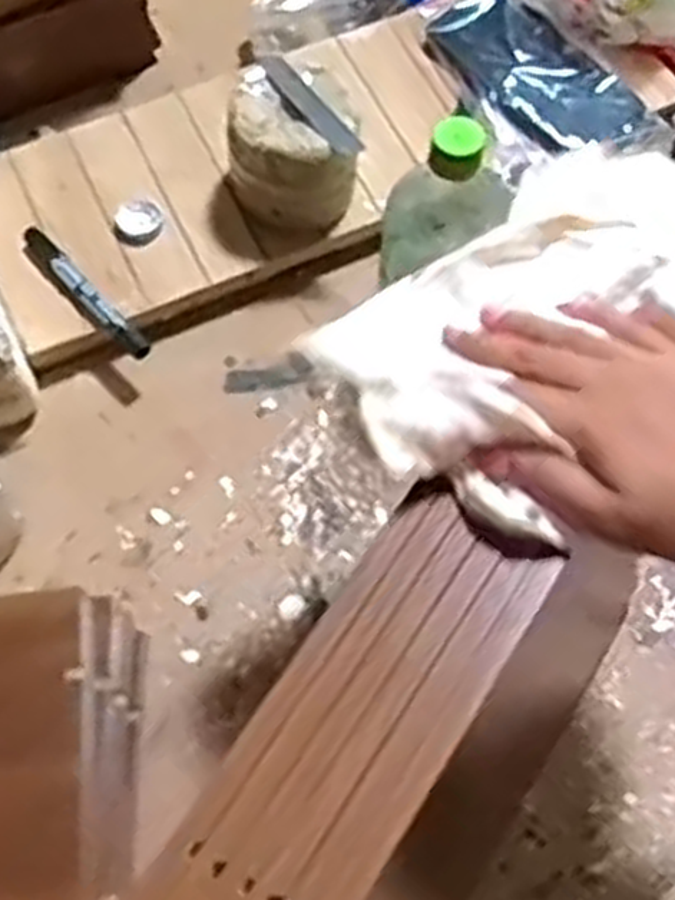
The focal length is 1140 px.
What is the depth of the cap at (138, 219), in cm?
80.4
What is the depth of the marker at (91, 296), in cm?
77.0
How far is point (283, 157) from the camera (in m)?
0.75
